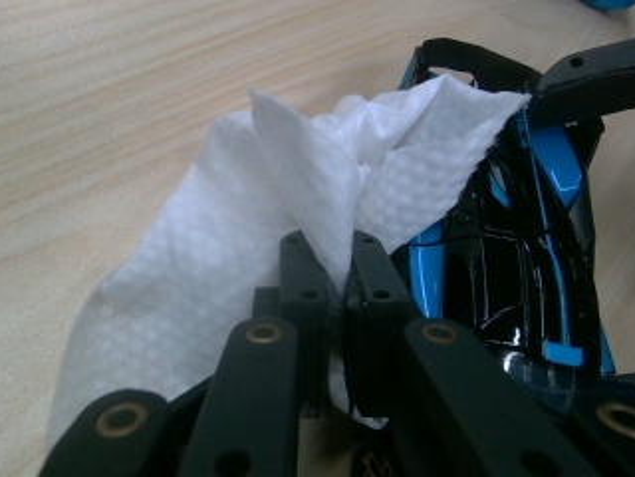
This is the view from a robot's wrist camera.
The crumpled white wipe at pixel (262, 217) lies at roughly 9.8 centimeters from the camera.
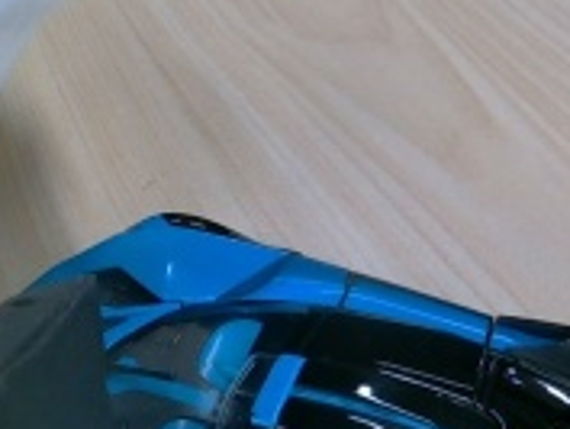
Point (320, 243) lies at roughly 15.6 centimeters from the camera.
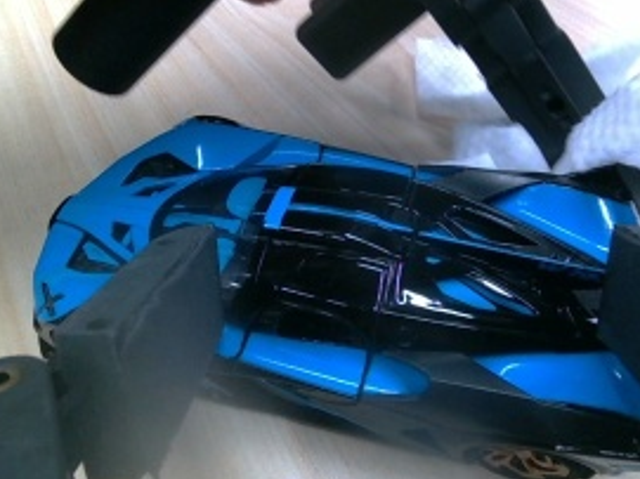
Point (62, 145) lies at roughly 17.6 centimeters from the camera.
